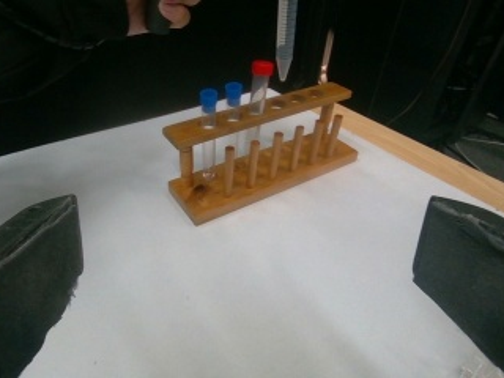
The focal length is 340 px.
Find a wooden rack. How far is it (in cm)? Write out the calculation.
Location: (252, 177)
Edge pixels: (182, 175), (337, 133)
Span in the image = sqrt((337 - 182)^2 + (175 - 133)^2) = 161 px
Actual span ≈ 19.2 cm
Distance = focal length * actual span / span in the image = 340 * 19.2 / 161 = 40.5 cm
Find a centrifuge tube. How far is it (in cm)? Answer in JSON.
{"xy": [208, 93], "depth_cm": 32.7}
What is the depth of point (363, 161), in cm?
44.8
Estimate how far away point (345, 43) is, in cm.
141.0
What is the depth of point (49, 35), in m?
0.289
